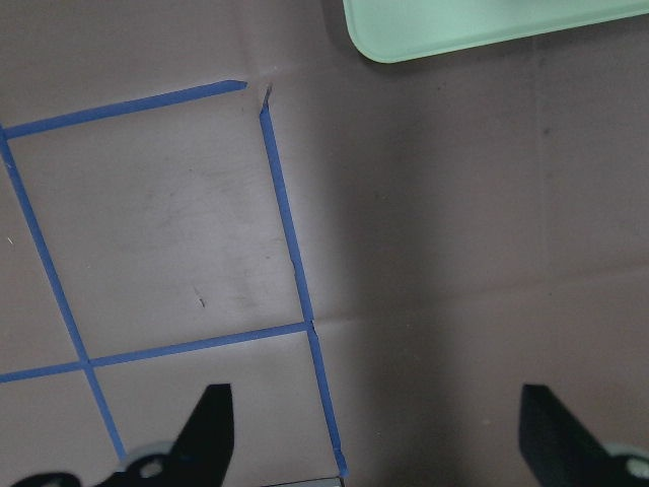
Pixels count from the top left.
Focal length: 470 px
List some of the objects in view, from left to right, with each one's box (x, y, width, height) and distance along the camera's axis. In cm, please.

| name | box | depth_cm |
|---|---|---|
| blue tape strip | [0, 362, 83, 22] | 49.4 |
| blue tape strip | [5, 80, 242, 59] | 41.6 |
| blue tape strip | [307, 327, 42, 150] | 50.5 |
| light green plastic tray | [344, 0, 305, 63] | 39.7 |

